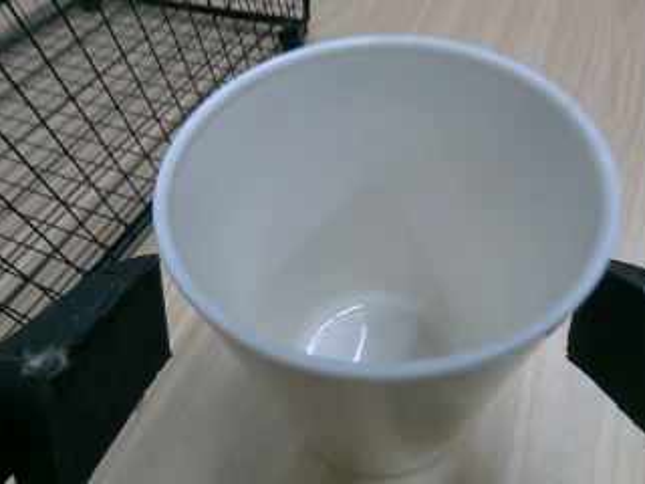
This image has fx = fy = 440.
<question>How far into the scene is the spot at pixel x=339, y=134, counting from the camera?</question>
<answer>105 mm or so.</answer>
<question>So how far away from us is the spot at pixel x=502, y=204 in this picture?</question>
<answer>Roughly 98 mm from the viewpoint.</answer>
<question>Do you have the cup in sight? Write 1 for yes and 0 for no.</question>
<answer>1</answer>
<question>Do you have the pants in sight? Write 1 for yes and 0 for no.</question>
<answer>0</answer>
